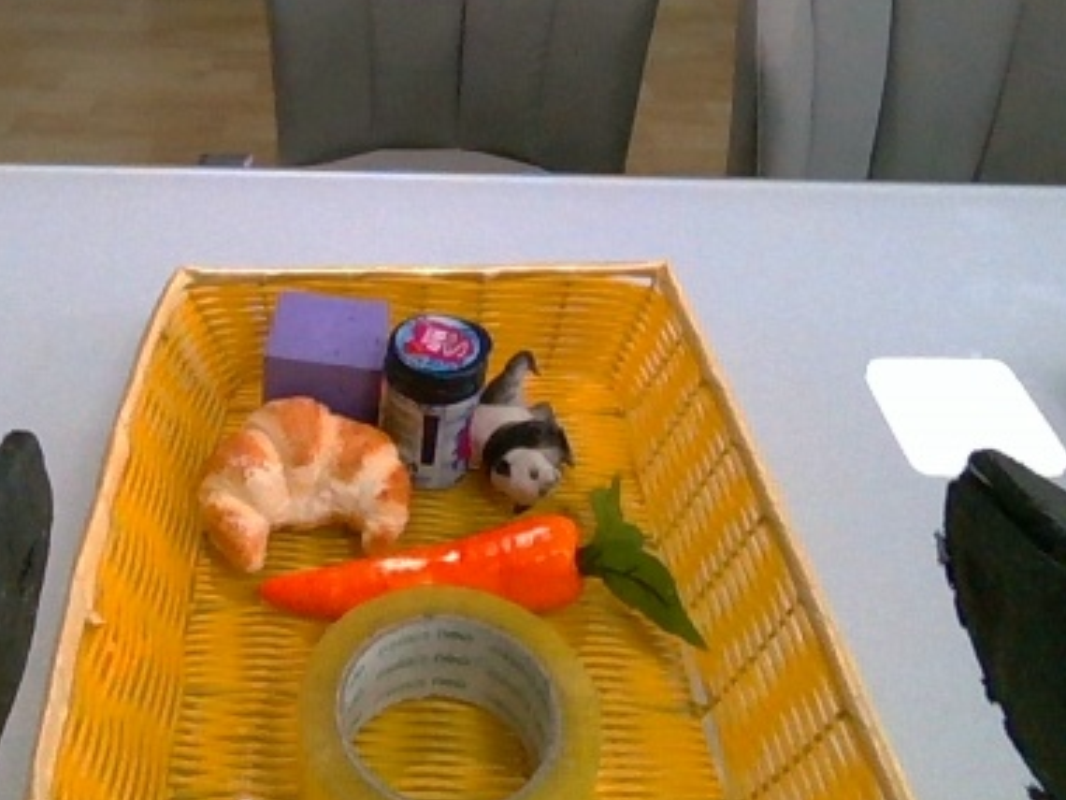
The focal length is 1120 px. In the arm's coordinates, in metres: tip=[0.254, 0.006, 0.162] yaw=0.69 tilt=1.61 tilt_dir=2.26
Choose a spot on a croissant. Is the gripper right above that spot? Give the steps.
Croissant: pixel (304, 467)
Where the gripper would land: below the image
Offset right in the image ≈ -0.037 m
Offset up in the image ≈ 0.323 m
Image right, in the arm's axes = (cos(yaw), sin(yaw)) = (cos(0.69), sin(0.69)) = (0.771, 0.637)
Image up, in the arm's axes = (-sin(yaw), cos(yaw)) = (-0.637, 0.771)
Move = offset right × image right + offset up × image up = -0.037 × (0.771, 0.637) + 0.323 × (-0.637, 0.771) = (-0.234, 0.225) m
New position = tip + move = (0.254, 0.006) + (-0.234, 0.225) = (0.020, 0.231) m
Distance to move = √((-0.234)² + 0.225²) = 0.325 m
Lined up (within 0.02 m)? 0.325 ≥ 0.02, so no
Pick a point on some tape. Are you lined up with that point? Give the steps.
Tape: pixel (478, 649)
Where the gripper would land: below the image
Offset right in the image ≈ 0.037 m
Offset up in the image ≈ 0.230 m
Image right, in the arm's axes = (cos(yaw), sin(yaw)) = (cos(0.69), sin(0.69)) = (0.771, 0.637)
Image up, in the arm's axes = (-sin(yaw), cos(yaw)) = (-0.637, 0.771)
Move = offset right × image right + offset up × image up = 0.037 × (0.771, 0.637) + 0.230 × (-0.637, 0.771) = (-0.118, 0.201) m
New position = tip + move = (0.254, 0.006) + (-0.118, 0.201) = (0.136, 0.207) m
Distance to move = √((-0.118)² + 0.201²) = 0.233 m
Lined up (within 0.02 m)? 0.233 ≥ 0.02, so no
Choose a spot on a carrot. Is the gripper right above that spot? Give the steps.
Carrot: pixel (534, 560)
Where the gripper would land: below the image
Offset right in the image ≈ 0.064 m
Offset up in the image ≈ 0.275 m
Image right, in the arm's axes = (cos(yaw), sin(yaw)) = (cos(0.69), sin(0.69)) = (0.771, 0.637)
Image up, in the arm's axes = (-sin(yaw), cos(yaw)) = (-0.637, 0.771)
Move = offset right × image right + offset up × image up = 0.064 × (0.771, 0.637) + 0.275 × (-0.637, 0.771) = (-0.126, 0.253) m
New position = tip + move = (0.254, 0.006) + (-0.126, 0.253) = (0.128, 0.259) m
Distance to move = √((-0.126)² + 0.253²) = 0.283 m
Lined up (within 0.02 m)? 0.283 ≥ 0.02, so no
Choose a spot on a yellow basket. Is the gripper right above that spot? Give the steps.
Yellow basket: pixel (753, 784)
Where the gripper would land: below the image
Offset right in the image ≈ 0.139 m
Offset up in the image ≈ 0.194 m
Image right, in the arm's axes = (cos(yaw), sin(yaw)) = (cos(0.69), sin(0.69)) = (0.771, 0.637)
Image up, in the arm's axes = (-sin(yaw), cos(yaw)) = (-0.637, 0.771)
Move = offset right × image right + offset up × image up = 0.139 × (0.771, 0.637) + 0.194 × (-0.637, 0.771) = (-0.016, 0.238) m
New position = tip + move = (0.254, 0.006) + (-0.016, 0.238) = (0.238, 0.244) m
Distance to move = √((-0.016)² + 0.238²) = 0.239 m
Lined up (within 0.02 m)? 0.239 ≥ 0.02, so no
